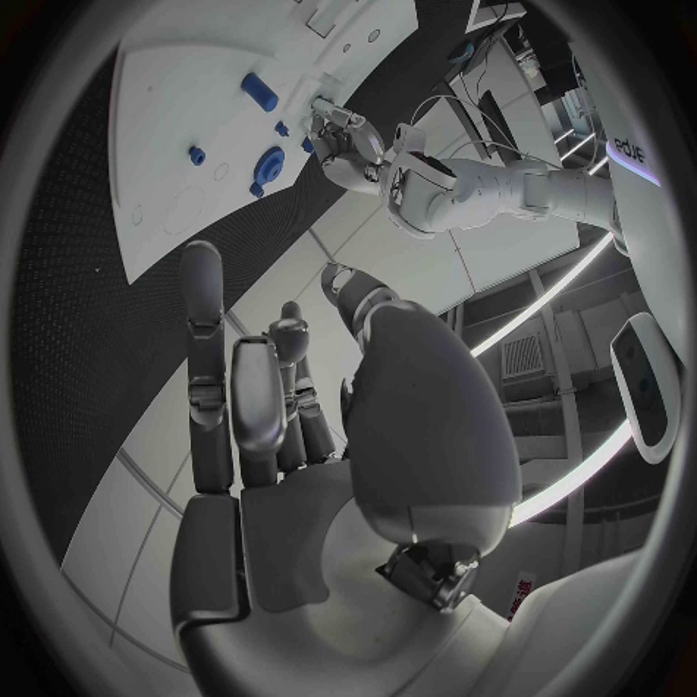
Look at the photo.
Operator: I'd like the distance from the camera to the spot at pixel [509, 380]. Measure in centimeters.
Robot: 197.2
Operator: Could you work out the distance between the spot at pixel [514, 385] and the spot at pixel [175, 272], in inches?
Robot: 118.1
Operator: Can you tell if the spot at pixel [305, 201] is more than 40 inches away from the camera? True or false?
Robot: False
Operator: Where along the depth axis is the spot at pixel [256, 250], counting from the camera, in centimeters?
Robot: 59.3
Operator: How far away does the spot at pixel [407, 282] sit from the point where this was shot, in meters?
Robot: 1.704
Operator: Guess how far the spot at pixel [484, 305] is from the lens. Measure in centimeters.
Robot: 301.4
